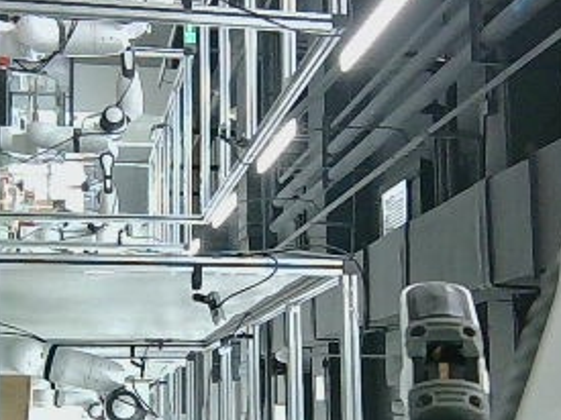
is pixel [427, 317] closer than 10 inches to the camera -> Yes
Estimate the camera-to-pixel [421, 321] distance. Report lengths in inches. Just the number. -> 8.0
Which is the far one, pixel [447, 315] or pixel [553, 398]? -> pixel [447, 315]
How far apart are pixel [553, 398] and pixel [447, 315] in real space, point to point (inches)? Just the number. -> 5.4
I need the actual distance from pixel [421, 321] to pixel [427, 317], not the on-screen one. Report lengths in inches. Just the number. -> 0.2
